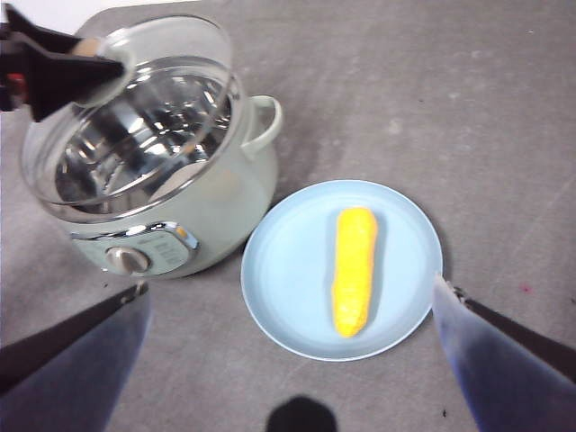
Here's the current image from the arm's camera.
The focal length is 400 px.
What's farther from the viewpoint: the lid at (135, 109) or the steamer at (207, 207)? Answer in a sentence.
Between the lid at (135, 109) and the steamer at (207, 207), the object deeper in the scene is the lid.

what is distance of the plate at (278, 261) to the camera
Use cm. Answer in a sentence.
In camera coordinates, the plate at (278, 261) has a depth of 44.2 centimeters.

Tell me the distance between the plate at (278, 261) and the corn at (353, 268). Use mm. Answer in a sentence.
The Euclidean distance from the plate at (278, 261) to the corn at (353, 268) measures 96 millimeters.

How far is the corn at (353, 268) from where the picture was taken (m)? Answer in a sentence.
From the viewpoint of this photo, the corn at (353, 268) is 0.378 meters away.

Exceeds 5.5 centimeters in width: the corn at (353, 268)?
nope

